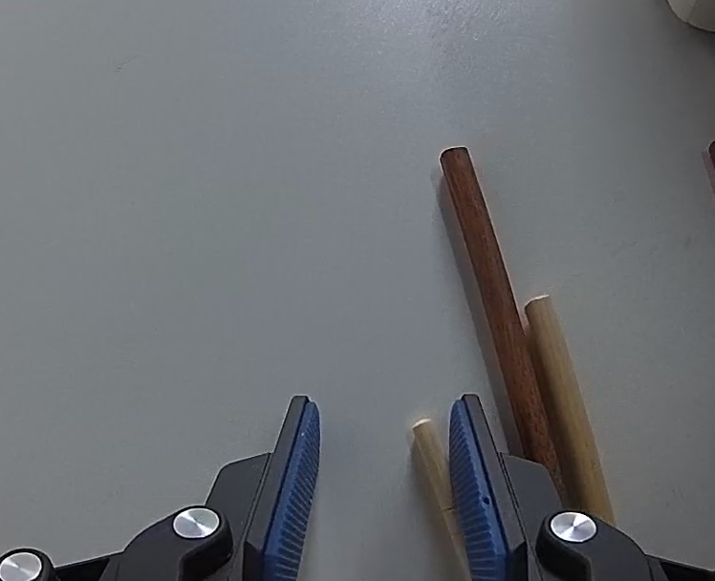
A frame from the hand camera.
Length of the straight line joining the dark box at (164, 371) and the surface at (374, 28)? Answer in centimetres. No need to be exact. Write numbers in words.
Can't see any dark box

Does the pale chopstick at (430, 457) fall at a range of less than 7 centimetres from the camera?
No

